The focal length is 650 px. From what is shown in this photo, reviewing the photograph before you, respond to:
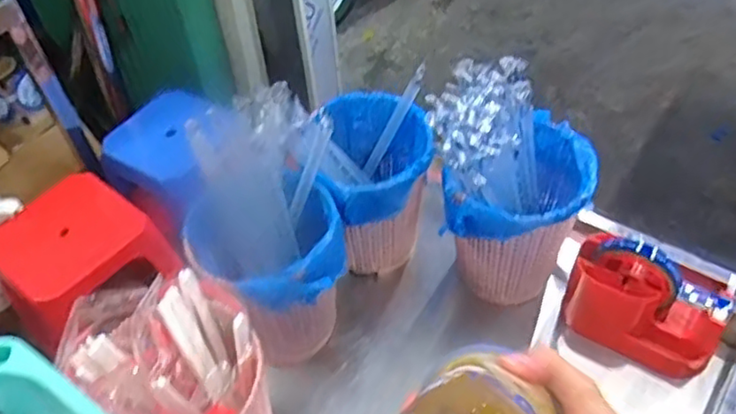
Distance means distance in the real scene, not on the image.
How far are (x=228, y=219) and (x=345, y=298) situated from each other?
18.7 cm

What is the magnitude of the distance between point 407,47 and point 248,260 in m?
1.846

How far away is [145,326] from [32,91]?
1.255 metres

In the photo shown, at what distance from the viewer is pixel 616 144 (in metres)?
2.349

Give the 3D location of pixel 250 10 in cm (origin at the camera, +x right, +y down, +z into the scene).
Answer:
(-27.2, -45.7, 149.8)

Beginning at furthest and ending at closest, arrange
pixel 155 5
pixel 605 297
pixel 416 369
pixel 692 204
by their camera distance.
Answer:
1. pixel 692 204
2. pixel 155 5
3. pixel 416 369
4. pixel 605 297

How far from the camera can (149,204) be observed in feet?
4.956

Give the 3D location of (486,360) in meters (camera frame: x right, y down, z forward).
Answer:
(0.071, 0.092, 0.387)

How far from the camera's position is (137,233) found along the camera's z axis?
1.307 meters

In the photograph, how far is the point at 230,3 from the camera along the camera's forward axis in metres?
1.455

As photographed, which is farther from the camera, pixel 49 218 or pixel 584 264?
pixel 49 218

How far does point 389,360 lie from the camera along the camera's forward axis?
0.734 meters

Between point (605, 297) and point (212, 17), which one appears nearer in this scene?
point (605, 297)

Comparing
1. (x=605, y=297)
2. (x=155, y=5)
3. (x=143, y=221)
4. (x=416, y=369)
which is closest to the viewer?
(x=605, y=297)

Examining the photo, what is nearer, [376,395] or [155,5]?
[376,395]

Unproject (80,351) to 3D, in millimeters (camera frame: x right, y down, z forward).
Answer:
(-221, 111, 496)

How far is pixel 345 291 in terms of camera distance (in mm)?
756

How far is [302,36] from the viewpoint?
1.827 metres

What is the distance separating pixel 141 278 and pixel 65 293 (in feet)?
0.532

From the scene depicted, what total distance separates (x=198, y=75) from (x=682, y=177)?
4.987 feet

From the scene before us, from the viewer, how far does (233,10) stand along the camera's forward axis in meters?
1.467

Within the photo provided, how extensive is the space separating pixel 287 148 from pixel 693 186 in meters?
1.828

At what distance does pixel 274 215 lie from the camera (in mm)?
629
